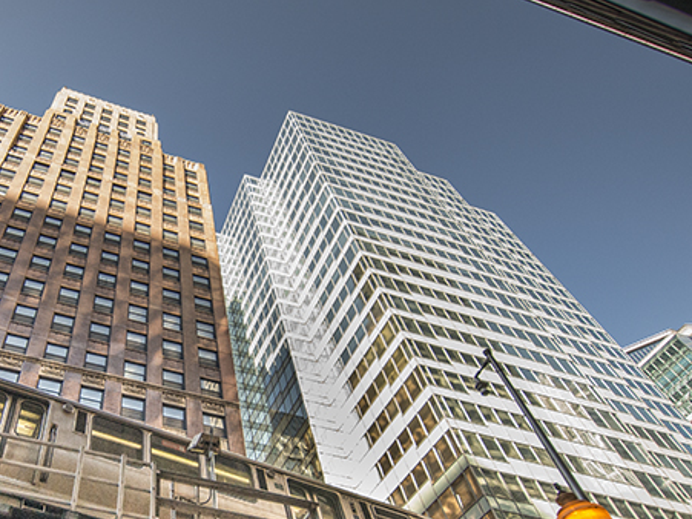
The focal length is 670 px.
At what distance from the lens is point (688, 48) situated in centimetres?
972

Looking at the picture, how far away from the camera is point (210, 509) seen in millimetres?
8527

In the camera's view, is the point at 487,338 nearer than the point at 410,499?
No

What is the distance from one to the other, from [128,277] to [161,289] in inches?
94.1

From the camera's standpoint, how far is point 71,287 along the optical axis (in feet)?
125

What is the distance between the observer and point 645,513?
1942 inches

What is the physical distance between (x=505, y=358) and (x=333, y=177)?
105 feet

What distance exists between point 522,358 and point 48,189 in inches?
1592

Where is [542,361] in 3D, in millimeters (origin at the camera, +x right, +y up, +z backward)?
(15146, -9365, -62625)

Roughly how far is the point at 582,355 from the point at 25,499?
66847 millimetres

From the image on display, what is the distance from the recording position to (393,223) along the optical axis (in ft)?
245

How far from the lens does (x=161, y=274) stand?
44523 mm

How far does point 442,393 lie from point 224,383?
56.0 ft

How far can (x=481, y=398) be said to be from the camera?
1980 inches

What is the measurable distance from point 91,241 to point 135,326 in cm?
879

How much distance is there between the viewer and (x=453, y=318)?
60.2 meters

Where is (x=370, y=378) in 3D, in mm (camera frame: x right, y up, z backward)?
(1322, -9806, -54942)

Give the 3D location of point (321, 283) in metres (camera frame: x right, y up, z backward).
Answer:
(-3.31, -2.88, -70.03)

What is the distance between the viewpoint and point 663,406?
70406mm
